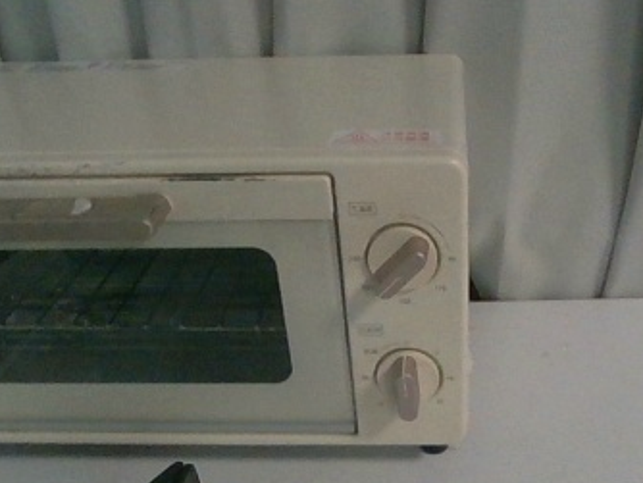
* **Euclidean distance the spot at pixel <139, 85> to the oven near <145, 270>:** 142 millimetres
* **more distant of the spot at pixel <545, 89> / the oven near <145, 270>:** The spot at pixel <545, 89>
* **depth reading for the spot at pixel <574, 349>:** 555 millimetres
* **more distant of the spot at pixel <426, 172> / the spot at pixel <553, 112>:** The spot at pixel <553, 112>
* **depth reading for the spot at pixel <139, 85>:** 504 millimetres
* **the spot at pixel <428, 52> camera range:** 533 millimetres
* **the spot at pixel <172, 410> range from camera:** 454 millimetres
